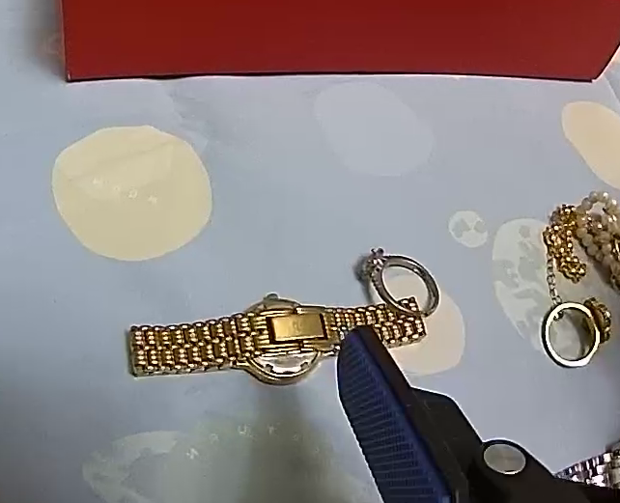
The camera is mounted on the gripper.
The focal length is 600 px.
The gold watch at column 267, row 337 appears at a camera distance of 14.9cm.
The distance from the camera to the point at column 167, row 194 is 16.5cm.
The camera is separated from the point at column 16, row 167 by 15.6cm.
